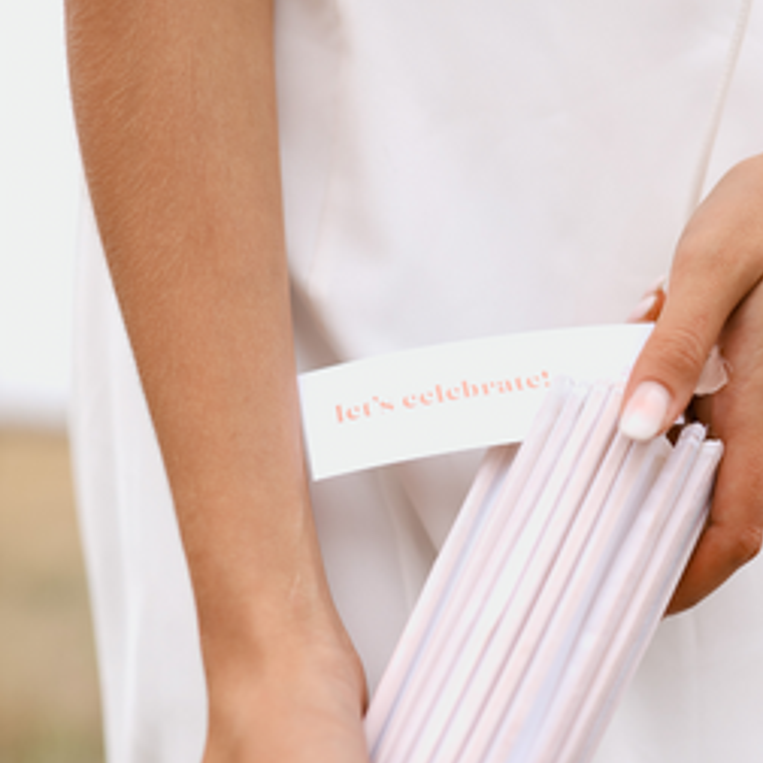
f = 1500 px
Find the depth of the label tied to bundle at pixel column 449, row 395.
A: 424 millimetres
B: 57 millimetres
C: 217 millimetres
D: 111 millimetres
A
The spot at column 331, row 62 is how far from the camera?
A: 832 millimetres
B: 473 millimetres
B
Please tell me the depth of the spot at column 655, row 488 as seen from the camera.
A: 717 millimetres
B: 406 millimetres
B
